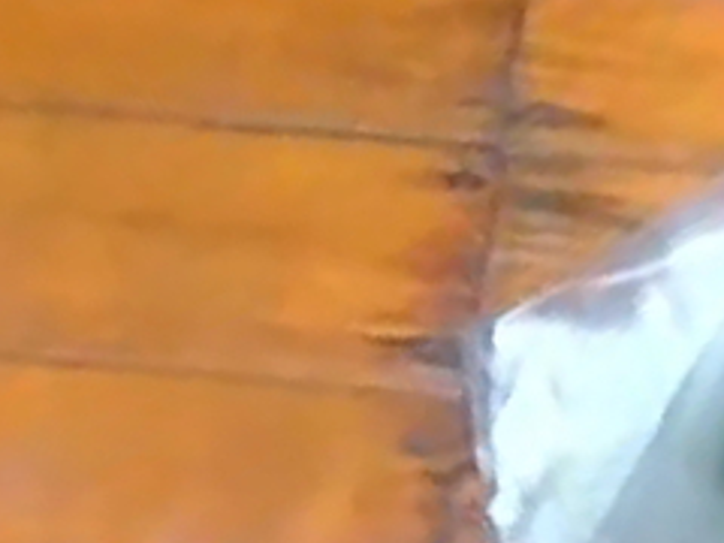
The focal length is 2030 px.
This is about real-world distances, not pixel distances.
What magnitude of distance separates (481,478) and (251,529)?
75mm

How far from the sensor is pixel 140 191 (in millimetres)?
692

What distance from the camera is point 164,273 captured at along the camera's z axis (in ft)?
2.234

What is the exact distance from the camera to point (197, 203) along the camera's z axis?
2.255 feet

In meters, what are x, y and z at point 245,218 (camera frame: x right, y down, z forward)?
(-0.038, -0.018, 0.683)

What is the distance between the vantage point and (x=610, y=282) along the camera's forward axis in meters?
0.631

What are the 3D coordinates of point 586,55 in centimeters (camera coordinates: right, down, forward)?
(7.6, -7.3, 68.4)

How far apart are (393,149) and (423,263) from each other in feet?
0.141

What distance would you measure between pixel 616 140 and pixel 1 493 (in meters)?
0.227

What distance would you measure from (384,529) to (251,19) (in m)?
0.186

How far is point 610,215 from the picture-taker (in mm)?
660

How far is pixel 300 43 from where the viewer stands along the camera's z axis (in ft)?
2.293

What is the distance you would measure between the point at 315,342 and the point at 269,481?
0.047 meters

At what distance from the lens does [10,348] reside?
67.8 centimetres

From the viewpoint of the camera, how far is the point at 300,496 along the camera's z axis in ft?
2.112

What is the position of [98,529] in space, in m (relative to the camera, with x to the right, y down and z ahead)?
(-0.081, 0.080, 0.650)

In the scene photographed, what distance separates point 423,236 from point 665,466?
14.9 centimetres

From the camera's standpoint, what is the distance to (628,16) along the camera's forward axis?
68.6 centimetres
